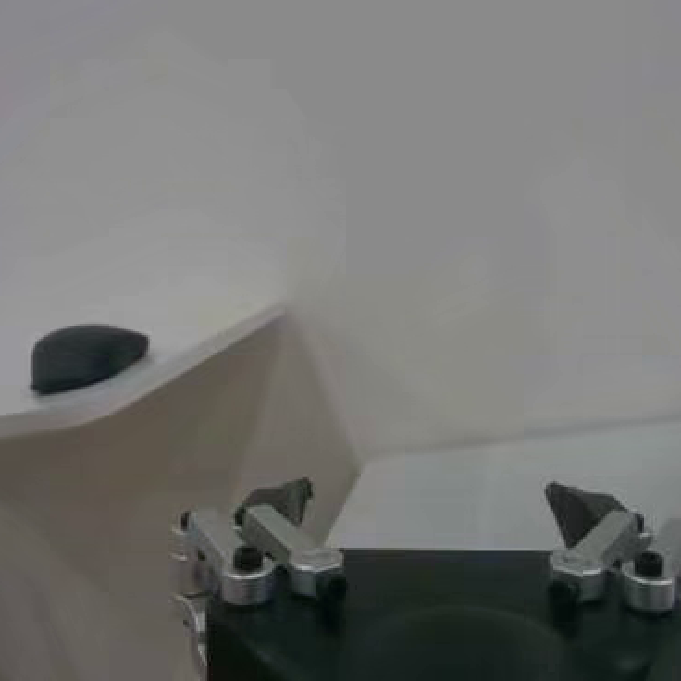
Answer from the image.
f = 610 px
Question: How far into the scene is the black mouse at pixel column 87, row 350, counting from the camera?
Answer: 44.1 cm

